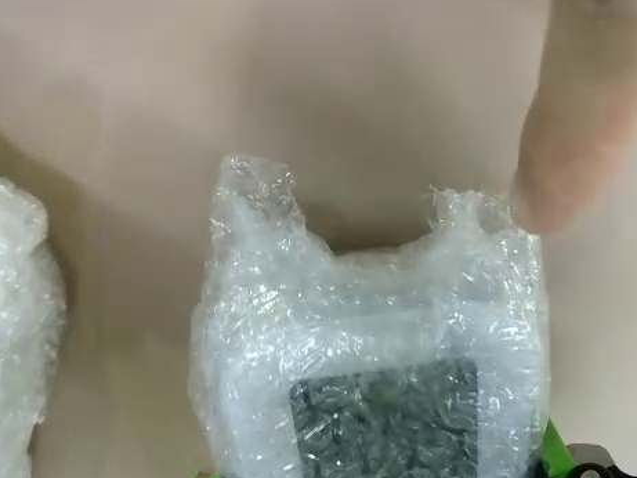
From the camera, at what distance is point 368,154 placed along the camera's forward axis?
5.51 inches

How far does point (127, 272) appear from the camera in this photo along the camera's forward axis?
14.4 centimetres

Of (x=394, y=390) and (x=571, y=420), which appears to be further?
(x=571, y=420)

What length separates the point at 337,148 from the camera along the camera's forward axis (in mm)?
140

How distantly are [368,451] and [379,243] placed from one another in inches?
2.40

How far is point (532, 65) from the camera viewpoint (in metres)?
0.14

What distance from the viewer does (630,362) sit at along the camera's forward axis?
15.1cm

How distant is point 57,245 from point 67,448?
0.245 feet

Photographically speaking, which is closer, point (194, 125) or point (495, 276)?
point (495, 276)

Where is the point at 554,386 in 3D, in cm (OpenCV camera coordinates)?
(8.0, 4.9, 15.2)

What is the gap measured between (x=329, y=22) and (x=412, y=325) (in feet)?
0.29

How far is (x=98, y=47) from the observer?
0.13 meters

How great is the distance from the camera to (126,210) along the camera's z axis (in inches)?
5.56

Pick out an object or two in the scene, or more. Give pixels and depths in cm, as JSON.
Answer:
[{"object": "wrapped clock", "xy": [384, 442], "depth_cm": 10.3}]

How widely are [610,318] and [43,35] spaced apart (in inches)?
8.16

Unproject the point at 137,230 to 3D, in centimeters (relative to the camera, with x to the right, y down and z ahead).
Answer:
(-5.4, -0.3, 14.2)

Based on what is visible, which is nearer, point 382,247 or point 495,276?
point 495,276

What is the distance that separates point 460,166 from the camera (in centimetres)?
14.1
